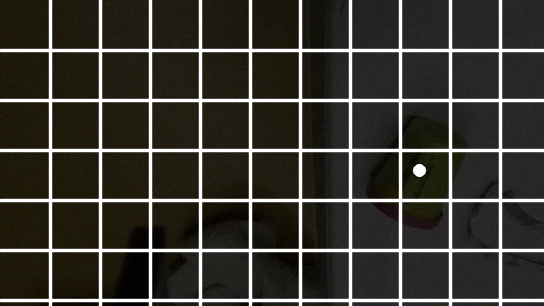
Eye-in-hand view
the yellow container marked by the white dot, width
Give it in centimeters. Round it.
4 centimetres

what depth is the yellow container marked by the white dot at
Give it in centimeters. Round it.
45 centimetres

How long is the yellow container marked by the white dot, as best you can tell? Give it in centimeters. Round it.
7 centimetres

